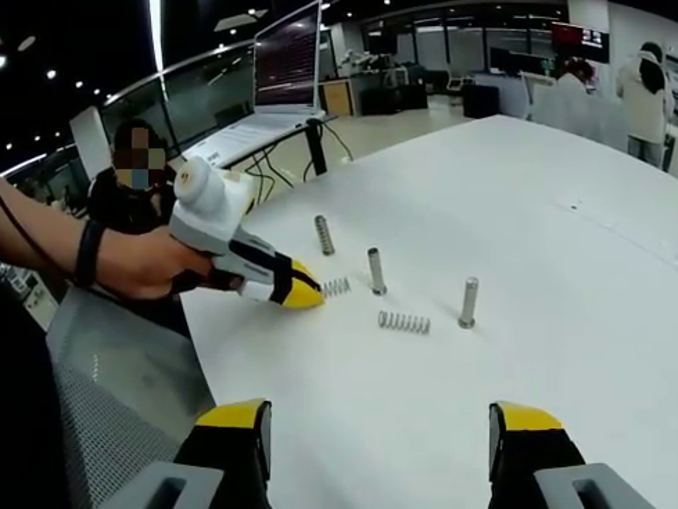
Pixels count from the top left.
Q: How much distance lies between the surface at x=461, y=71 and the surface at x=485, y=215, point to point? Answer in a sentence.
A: The segment joining the surface at x=461, y=71 and the surface at x=485, y=215 has a length of 224.4 inches.
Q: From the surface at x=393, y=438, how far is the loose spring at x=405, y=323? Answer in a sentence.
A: As the crow flies, the surface at x=393, y=438 to the loose spring at x=405, y=323 is 4.7 inches.
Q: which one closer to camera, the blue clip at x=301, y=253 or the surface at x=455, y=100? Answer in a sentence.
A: I don't see the blue clip anywhere in the frame.
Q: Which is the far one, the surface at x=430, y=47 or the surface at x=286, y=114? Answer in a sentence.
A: Looking at the surface at x=430, y=47 and the surface at x=286, y=114, the one further back is the surface at x=430, y=47.
